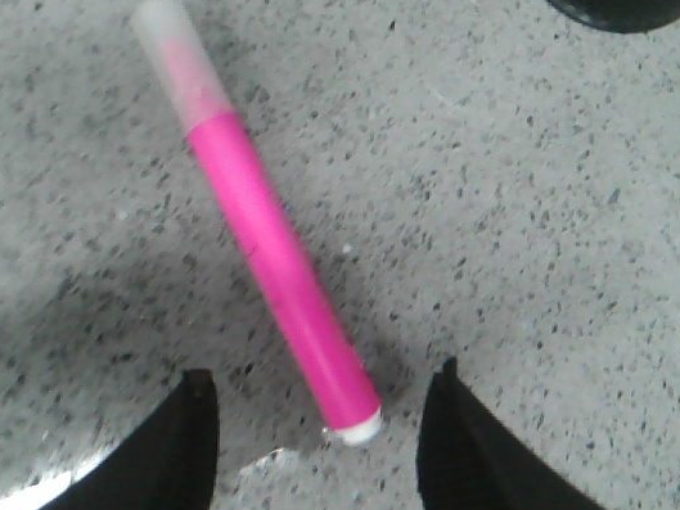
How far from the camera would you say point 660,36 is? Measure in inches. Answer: Roughly 8.4 in
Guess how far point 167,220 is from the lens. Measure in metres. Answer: Roughly 0.180 m
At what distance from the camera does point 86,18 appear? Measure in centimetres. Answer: Roughly 17.7 cm
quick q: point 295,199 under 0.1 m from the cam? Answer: No
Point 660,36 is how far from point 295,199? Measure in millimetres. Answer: Roughly 135 mm
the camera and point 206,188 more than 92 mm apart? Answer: Yes
